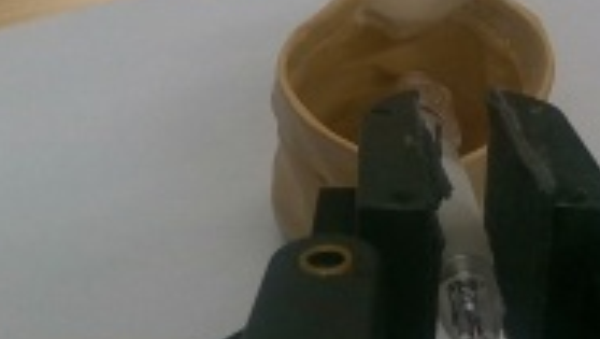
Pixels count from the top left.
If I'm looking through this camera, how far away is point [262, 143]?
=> 26.0 centimetres
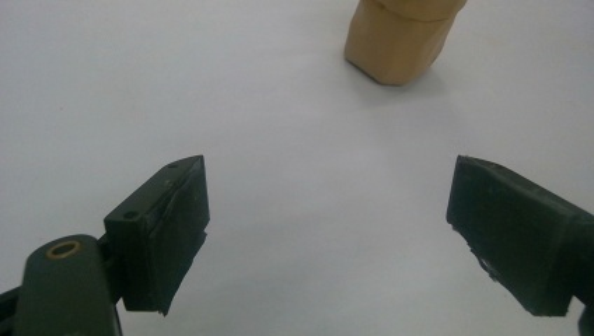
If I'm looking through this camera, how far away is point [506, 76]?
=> 28.7 centimetres
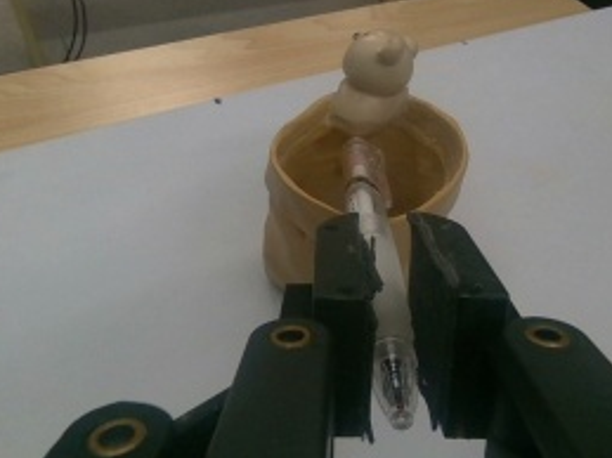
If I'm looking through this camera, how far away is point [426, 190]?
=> 22.0 centimetres
